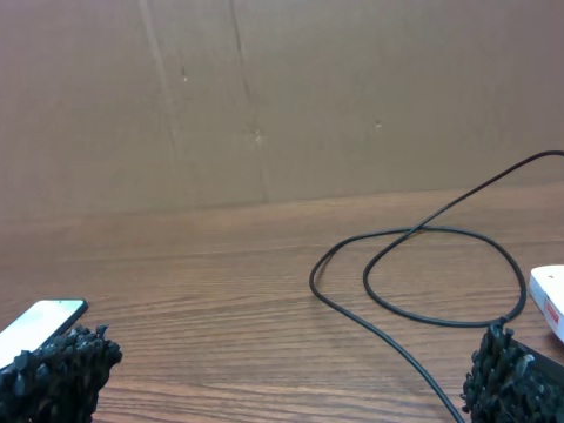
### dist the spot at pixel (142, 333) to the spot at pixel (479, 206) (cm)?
45.8 cm.

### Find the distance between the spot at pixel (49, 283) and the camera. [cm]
54.3 cm.

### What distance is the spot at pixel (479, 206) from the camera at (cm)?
52.0 cm.

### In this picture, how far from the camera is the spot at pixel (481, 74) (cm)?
51.4 cm.

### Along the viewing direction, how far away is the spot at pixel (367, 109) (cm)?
56.5 cm.

